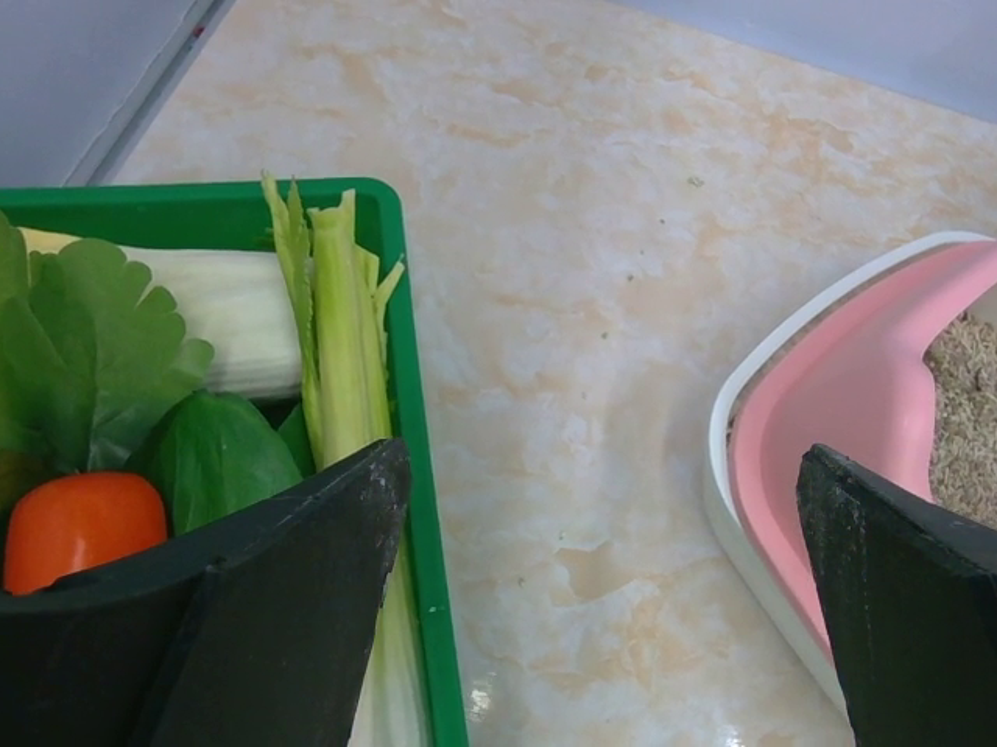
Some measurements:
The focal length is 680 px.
side shift to align with the green vegetable tray @ (412, 391) (inches; count left as positive)	+3
